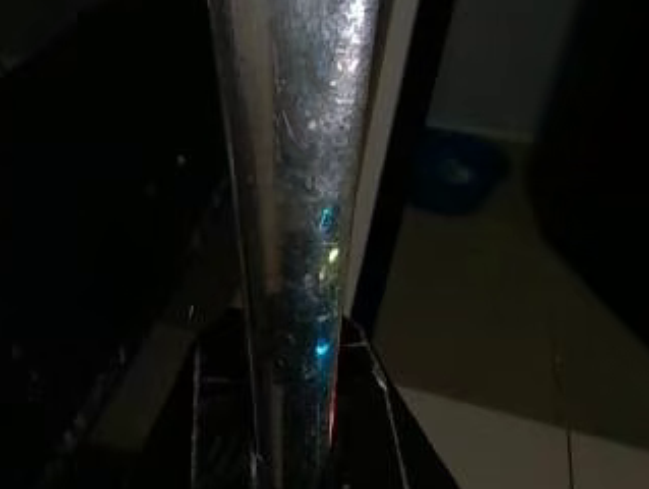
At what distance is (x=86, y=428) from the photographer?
0.109 m

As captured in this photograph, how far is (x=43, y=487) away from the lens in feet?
0.318

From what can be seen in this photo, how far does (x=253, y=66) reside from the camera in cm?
7.4

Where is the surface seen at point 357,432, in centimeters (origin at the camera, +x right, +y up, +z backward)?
(0.3, -1.7, -7.9)

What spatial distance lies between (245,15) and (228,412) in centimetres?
3.8

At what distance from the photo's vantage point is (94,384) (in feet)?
0.388

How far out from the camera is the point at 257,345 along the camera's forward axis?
0.075m

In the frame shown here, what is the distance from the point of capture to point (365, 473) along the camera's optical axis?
0.247 feet

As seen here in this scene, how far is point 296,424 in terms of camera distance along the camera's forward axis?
75 millimetres

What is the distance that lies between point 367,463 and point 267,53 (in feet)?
0.123

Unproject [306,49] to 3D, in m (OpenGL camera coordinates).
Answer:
(-0.002, 0.017, -0.073)

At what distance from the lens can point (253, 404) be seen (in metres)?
0.077

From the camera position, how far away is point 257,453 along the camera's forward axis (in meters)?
0.077

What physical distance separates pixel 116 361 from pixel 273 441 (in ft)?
0.182

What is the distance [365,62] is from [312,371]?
1.11 inches

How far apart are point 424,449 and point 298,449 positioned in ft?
0.040

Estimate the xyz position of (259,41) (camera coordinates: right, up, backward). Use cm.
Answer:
(-0.6, 1.8, -7.3)
